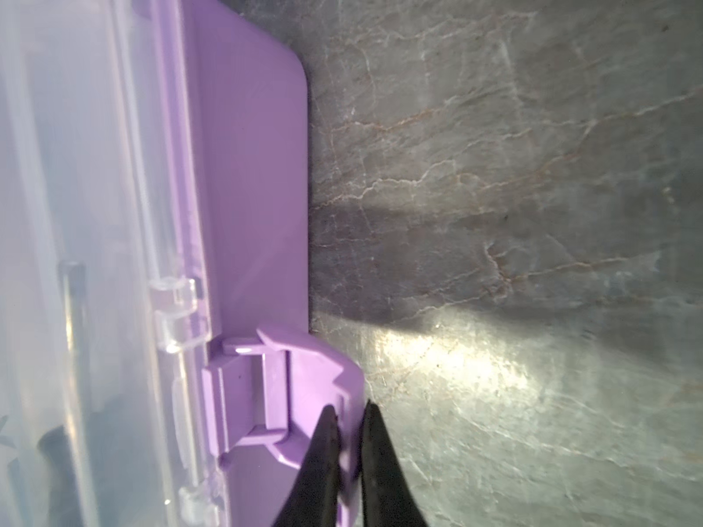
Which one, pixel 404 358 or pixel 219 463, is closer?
pixel 219 463

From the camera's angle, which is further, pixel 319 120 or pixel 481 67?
pixel 319 120

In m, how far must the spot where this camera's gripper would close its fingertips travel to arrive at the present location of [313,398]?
0.013

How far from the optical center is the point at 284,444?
0.107m

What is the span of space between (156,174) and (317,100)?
85 mm

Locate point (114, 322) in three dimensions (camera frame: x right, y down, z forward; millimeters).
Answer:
(-70, 16, 85)

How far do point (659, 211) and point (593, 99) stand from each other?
0.039 meters

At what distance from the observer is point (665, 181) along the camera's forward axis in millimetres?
92

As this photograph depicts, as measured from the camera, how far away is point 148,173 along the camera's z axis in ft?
0.246

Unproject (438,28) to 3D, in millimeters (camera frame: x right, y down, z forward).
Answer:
(32, -81, 108)

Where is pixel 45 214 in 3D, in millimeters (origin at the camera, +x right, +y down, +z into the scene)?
(-84, -13, 79)

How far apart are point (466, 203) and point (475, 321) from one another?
46mm

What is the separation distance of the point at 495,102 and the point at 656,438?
0.124 metres

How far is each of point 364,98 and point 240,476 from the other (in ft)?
0.488

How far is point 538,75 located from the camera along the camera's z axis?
3.91 inches

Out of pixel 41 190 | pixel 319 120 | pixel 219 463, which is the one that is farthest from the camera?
pixel 319 120

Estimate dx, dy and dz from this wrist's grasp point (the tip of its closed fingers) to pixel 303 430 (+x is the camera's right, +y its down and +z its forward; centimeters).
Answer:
(-1.5, 0.6, 0.9)

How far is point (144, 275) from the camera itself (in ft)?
0.266

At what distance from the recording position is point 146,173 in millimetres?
75

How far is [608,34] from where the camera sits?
0.090m

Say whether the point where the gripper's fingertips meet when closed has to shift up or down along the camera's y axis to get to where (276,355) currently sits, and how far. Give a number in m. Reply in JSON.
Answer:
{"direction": "up", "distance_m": 0.019}

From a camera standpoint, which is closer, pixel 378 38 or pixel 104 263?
pixel 104 263

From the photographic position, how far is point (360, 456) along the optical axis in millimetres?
83

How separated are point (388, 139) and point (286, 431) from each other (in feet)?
0.374

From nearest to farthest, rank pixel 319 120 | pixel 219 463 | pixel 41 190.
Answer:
pixel 41 190 → pixel 219 463 → pixel 319 120

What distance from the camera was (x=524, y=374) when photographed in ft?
0.399

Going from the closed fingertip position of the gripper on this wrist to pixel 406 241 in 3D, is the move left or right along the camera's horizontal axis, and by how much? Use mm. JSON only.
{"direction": "right", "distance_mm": 26}
